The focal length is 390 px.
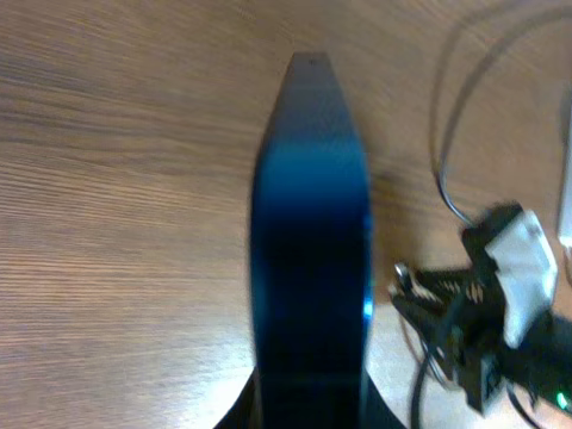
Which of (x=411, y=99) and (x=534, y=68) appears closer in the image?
(x=411, y=99)

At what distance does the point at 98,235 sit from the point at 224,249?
0.244 feet

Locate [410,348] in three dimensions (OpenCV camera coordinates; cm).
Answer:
(11.7, 12.6, 35.5)

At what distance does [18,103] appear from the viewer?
0.200m

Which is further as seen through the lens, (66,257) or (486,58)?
(486,58)

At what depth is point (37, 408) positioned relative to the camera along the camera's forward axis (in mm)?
218

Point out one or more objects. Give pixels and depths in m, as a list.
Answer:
- phone (311, 240): 0.053 m

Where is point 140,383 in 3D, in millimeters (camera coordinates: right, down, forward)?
(-89, 103, 242)

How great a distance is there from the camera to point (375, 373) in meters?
0.336

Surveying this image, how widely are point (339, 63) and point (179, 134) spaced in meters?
0.130

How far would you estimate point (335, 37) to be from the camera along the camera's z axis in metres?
0.282

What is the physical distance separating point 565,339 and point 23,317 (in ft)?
1.035

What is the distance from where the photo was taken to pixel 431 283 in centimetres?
33.3

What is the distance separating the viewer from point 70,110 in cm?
21.1

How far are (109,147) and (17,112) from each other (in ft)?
0.141

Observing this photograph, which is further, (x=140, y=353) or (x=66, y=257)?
(x=140, y=353)

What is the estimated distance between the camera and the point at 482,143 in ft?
1.230

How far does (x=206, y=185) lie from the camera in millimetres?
249
